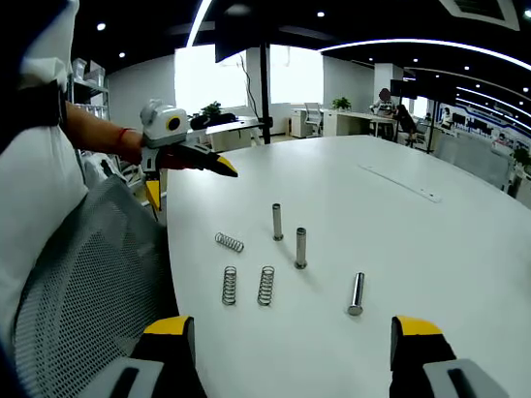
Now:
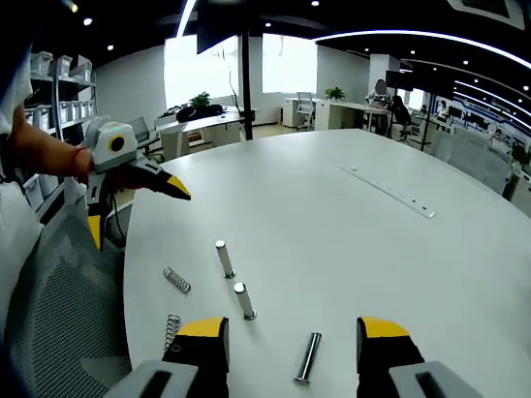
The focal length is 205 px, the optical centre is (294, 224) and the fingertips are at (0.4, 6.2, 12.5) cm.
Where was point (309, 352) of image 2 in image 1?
[357, 286]
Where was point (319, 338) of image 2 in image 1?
[362, 276]
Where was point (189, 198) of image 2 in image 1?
[236, 175]
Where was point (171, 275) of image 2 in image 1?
[223, 239]
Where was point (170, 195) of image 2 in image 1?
[217, 172]
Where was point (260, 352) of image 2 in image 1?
[314, 292]
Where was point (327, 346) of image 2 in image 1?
[370, 283]
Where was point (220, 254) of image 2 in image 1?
[274, 214]
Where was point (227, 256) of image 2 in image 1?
[279, 217]
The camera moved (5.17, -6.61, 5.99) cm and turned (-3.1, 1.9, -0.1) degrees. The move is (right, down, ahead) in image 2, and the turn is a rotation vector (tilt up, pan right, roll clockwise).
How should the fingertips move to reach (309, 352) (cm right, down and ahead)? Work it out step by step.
Match in image 1: (357, 286)
Lens distortion: too large to triangulate
Depth ~ 17.8 cm
Right of the camera ~ 1.6 cm
Down from the camera ~ 13.0 cm
Offset = (right, down, depth) - fingertips = (1.6, 13.0, 17.8) - (0.4, 6.2, 12.5) = (1.2, 6.8, 5.3) cm
Between the fingers? no
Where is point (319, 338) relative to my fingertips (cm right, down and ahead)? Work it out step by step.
Match in image 1: (362, 276)
Lens distortion: too large to triangulate
Depth ~ 19.2 cm
Right of the camera ~ 2.7 cm
Down from the camera ~ 12.0 cm
Offset = (right, down, depth) - fingertips = (2.7, 12.0, 19.2) - (0.4, 6.2, 12.5) = (2.3, 5.8, 6.7) cm
Between the fingers? no
